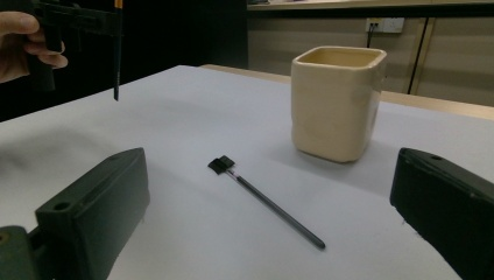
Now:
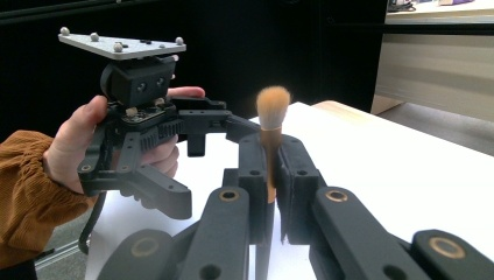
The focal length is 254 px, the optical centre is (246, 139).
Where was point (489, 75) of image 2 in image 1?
hidden
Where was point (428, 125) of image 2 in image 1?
hidden
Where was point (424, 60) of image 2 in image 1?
[282, 43]
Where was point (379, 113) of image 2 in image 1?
hidden
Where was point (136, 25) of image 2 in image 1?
out of view
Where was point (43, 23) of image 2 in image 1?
out of view
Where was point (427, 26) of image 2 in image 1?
[276, 11]
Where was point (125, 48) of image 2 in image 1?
out of view
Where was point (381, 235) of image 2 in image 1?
on the gripper
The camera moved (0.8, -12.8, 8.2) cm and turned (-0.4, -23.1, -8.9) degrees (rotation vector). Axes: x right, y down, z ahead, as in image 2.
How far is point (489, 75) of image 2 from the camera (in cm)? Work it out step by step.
Same point in image 1: hidden, so can't triangulate
Depth by eye ~ 114.9 cm
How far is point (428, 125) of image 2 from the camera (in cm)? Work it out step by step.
Same point in image 1: hidden, so can't triangulate
Depth by eye ~ 167.9 cm
